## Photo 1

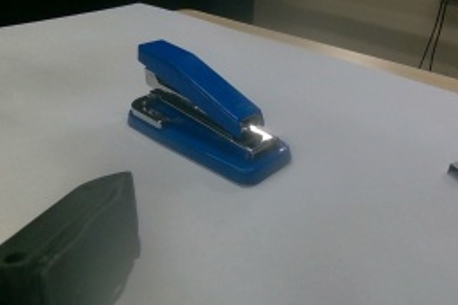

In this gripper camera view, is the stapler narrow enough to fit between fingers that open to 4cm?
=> Nope
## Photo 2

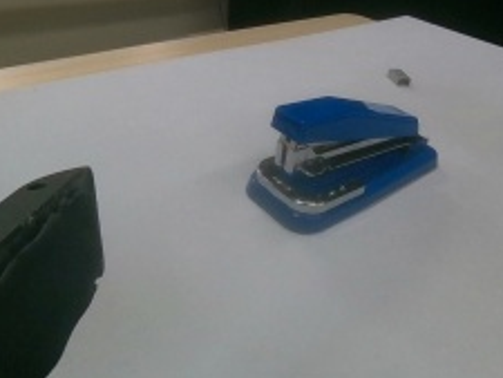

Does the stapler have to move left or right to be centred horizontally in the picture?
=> Left
